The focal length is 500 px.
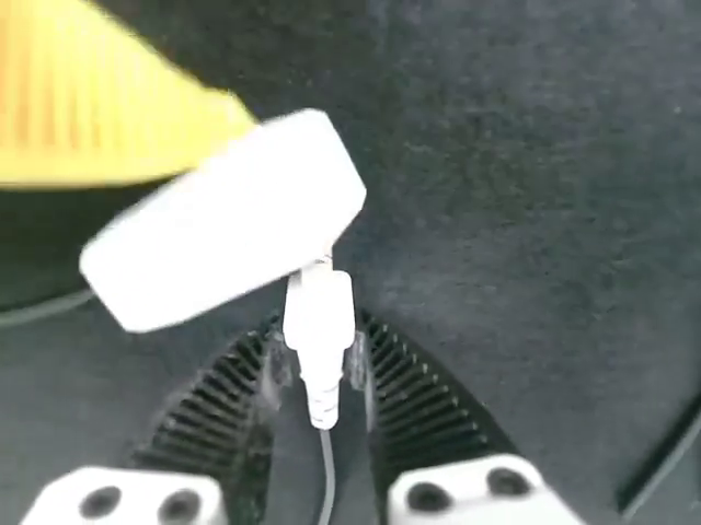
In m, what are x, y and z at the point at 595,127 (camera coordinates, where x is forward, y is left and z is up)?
(0.107, -0.054, 0.028)

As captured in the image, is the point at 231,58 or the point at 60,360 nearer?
the point at 231,58

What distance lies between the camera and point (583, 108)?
105mm

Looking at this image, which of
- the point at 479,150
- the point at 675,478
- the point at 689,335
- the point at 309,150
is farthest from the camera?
the point at 675,478

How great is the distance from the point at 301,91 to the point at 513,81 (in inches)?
1.71

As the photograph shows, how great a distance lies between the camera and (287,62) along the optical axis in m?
0.100

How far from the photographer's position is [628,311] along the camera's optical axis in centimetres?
12.7

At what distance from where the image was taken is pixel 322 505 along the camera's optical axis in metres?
0.159

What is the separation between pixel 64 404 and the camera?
0.139 m

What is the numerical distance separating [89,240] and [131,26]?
0.049 meters

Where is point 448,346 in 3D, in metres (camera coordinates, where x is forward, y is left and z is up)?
(0.132, -0.028, -0.023)

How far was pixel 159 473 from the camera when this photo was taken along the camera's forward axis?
0.258ft

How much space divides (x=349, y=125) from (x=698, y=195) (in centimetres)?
8.1

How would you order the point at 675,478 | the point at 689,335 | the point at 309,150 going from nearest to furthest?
the point at 309,150, the point at 689,335, the point at 675,478

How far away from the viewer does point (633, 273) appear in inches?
4.83

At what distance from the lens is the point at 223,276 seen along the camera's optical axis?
0.303 feet

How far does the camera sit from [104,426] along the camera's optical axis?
14.3 centimetres

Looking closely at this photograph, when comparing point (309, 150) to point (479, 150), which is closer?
point (309, 150)

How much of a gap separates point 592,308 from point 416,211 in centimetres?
5.3

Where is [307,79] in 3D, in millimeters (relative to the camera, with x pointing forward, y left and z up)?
(102, 7, 37)

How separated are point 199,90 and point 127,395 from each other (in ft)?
0.283

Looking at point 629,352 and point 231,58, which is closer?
point 231,58
